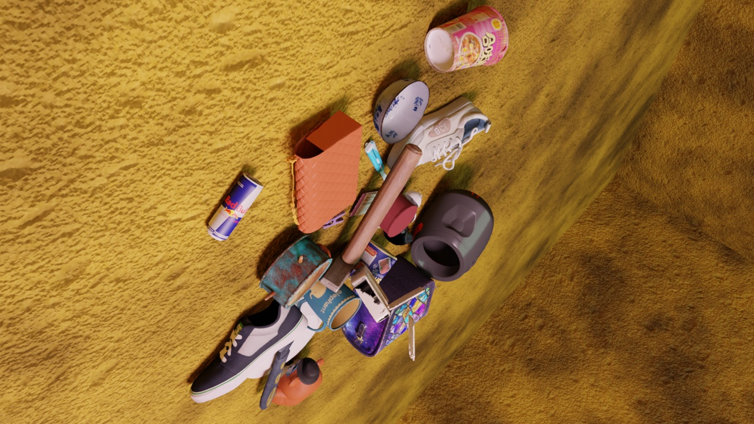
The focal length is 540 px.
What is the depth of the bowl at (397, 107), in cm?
87.2
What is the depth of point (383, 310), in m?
0.995
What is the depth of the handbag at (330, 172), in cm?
81.1
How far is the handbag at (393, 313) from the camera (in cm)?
134.5
